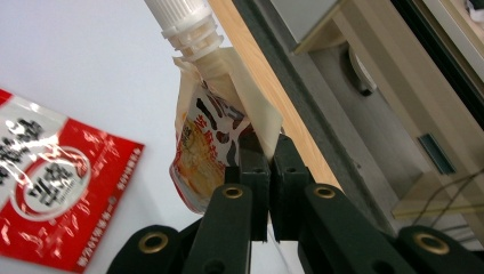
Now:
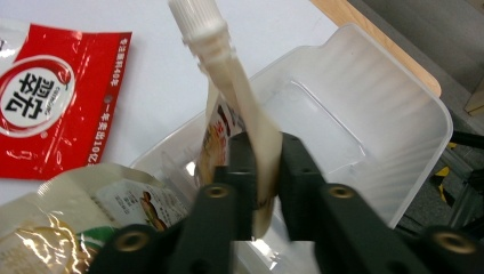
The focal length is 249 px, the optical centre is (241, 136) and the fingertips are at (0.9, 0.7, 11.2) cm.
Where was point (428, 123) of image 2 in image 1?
out of view
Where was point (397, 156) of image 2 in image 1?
out of view
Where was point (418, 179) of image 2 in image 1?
out of view
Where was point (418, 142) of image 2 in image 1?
out of view
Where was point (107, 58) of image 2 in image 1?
[120, 162]
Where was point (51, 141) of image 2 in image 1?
[56, 229]
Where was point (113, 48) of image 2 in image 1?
[126, 154]
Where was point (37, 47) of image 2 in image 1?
[67, 139]
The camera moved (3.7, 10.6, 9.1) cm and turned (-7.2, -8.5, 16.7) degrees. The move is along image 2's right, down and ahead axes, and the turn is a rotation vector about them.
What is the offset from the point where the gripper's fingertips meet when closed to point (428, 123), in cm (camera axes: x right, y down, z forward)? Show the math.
Match in image 1: out of view, so can't triangulate
Depth by eye ~ 21.3 cm
Right of the camera ~ 16.2 cm
Down from the camera ~ -1.1 cm
Offset = (right, down, depth) - fingertips = (16.2, -1.1, 21.3) - (0.9, 0.7, 11.2) = (15.3, -1.8, 10.1) cm
Between the fingers? no
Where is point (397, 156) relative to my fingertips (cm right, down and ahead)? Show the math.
Match in image 1: out of view, so can't triangulate
Depth by eye ~ 24.0 cm
Right of the camera ~ 15.2 cm
Down from the camera ~ 2.0 cm
Offset = (right, down, depth) - fingertips = (15.2, 2.0, 24.0) - (0.9, 0.7, 11.2) = (14.3, 1.3, 12.8) cm
Between the fingers? no
